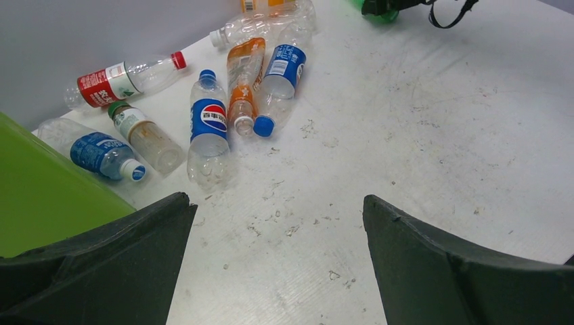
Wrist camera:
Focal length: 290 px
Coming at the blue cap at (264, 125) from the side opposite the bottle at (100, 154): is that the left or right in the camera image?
right
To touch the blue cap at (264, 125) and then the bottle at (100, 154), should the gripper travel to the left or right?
left
